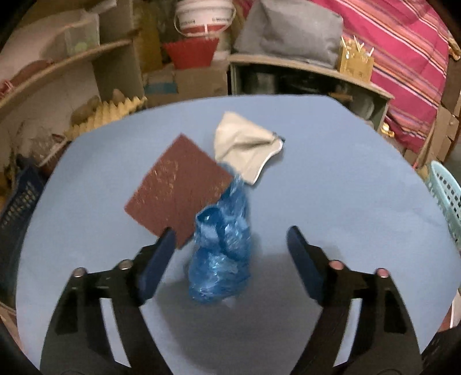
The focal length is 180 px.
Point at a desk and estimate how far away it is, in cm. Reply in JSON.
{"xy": [331, 179], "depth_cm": 19.9}
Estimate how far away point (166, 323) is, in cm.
9.9
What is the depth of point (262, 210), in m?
0.17
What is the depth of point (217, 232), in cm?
10.6
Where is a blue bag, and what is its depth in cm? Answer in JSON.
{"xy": [220, 245], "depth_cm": 10.1}
